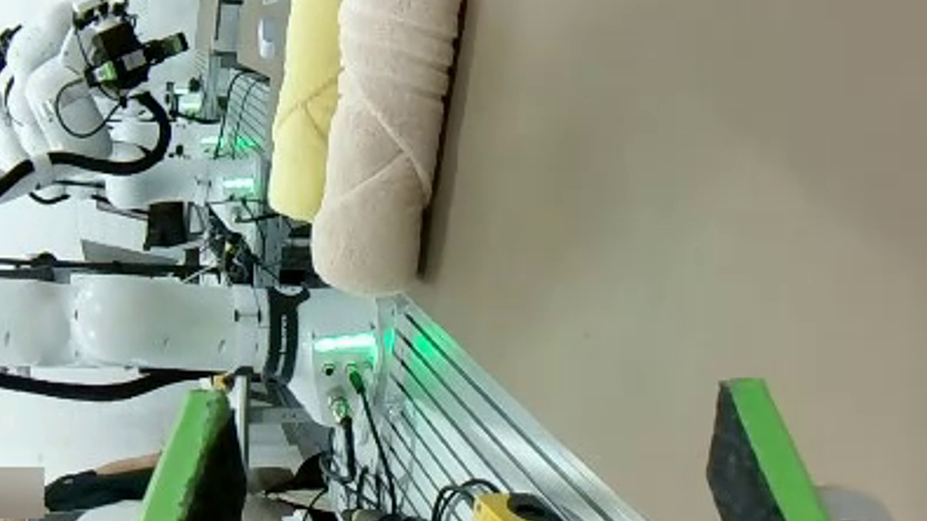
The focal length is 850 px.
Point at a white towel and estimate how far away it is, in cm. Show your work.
Location: (397, 8)
Edge pixels: (333, 123), (440, 137)
Span in the image = sqrt((440 - 333)^2 + (137 - 123)^2) = 108 px
Physical span: about 7.1 cm
Depth = focal length * physical span / span in the image = 850 * 7.1 / 108 = 55.9 cm
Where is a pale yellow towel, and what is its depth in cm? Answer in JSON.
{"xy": [313, 43], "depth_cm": 68.9}
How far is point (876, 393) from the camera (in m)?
0.237
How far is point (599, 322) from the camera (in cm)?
38.3
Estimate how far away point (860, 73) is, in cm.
25.4
